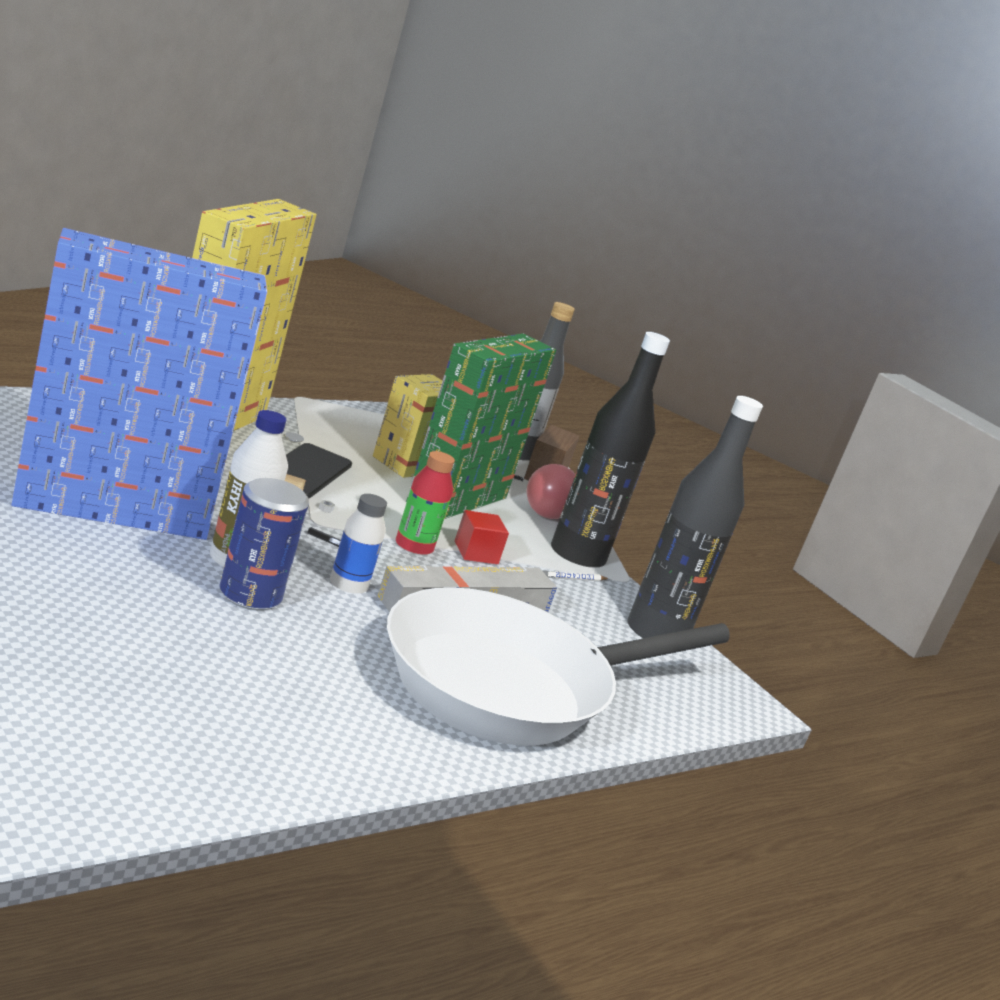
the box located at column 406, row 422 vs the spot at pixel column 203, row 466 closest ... spot at pixel column 203, row 466
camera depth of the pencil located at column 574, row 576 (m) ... 1.65
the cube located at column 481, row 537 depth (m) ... 1.60
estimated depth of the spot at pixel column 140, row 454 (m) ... 1.41
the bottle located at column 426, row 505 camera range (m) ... 1.56
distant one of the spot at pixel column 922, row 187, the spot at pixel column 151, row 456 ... spot at pixel column 922, row 187
